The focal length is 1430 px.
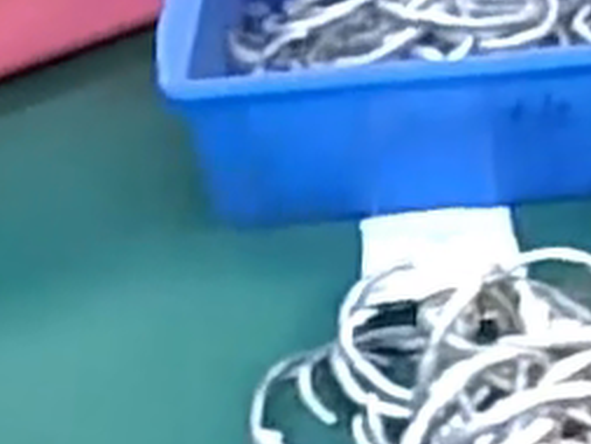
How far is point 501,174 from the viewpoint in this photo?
1.803 ft

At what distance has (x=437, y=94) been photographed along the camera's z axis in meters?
0.531

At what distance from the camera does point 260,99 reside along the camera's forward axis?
53.8cm

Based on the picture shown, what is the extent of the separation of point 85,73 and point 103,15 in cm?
5.4

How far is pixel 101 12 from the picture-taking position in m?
0.653

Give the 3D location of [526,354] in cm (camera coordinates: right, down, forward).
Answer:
(6.9, 4.0, 42.6)

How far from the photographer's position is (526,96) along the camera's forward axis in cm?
52.6

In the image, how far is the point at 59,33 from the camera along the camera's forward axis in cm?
65.6

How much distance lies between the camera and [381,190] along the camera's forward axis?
560 mm

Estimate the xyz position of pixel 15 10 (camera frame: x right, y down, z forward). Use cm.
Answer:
(-12.2, -9.3, 64.7)

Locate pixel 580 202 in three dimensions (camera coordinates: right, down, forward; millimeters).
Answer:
(114, -8, 563)

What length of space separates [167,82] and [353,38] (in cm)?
9.1

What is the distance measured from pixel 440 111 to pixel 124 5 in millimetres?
185

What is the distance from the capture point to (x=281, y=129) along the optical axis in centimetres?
54.5

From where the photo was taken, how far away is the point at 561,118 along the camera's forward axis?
0.529 meters
